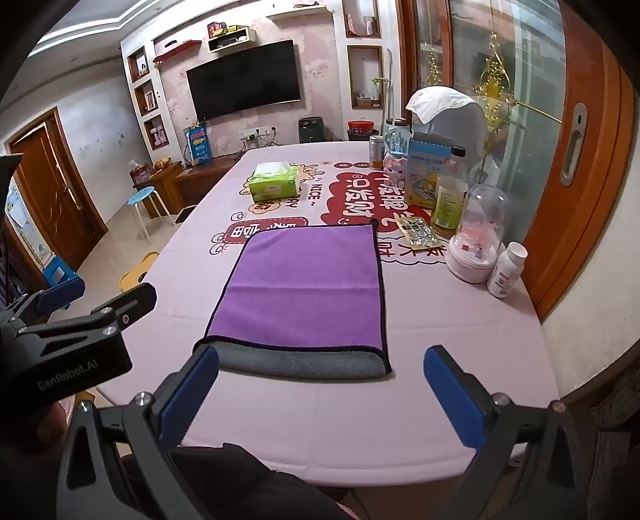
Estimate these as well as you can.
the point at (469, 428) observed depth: 0.063 metres.
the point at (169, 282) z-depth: 0.489 metres.
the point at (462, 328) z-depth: 0.350 metres.
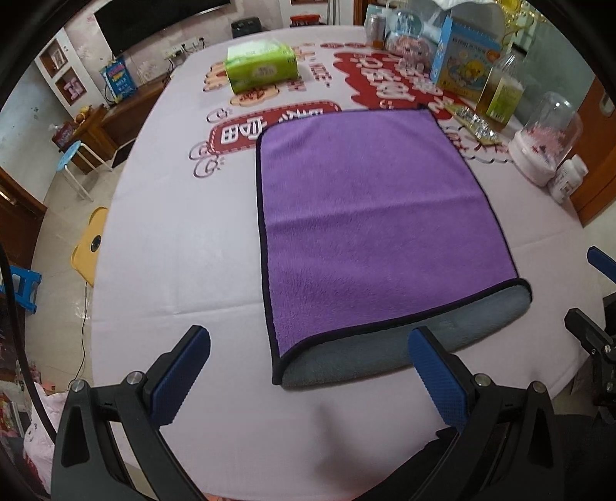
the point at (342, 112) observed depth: 0.312 metres.
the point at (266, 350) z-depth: 0.207 metres.
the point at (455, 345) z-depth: 0.185 metres.
